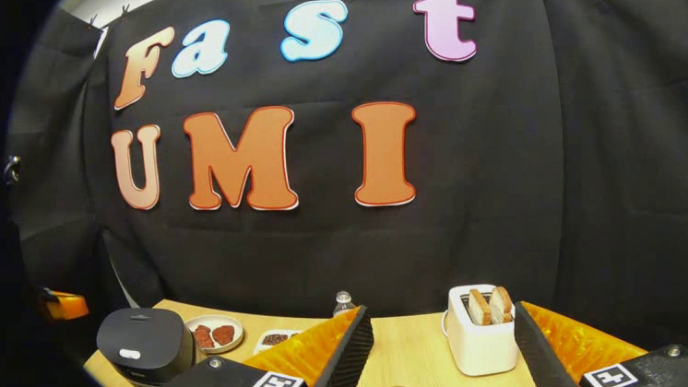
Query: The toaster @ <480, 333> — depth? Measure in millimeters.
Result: 414
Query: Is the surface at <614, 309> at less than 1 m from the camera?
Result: yes
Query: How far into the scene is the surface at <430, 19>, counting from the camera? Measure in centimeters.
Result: 68.7
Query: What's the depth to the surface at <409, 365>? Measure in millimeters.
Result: 542
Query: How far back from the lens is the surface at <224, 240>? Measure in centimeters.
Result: 84.3
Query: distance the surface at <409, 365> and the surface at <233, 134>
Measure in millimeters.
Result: 784
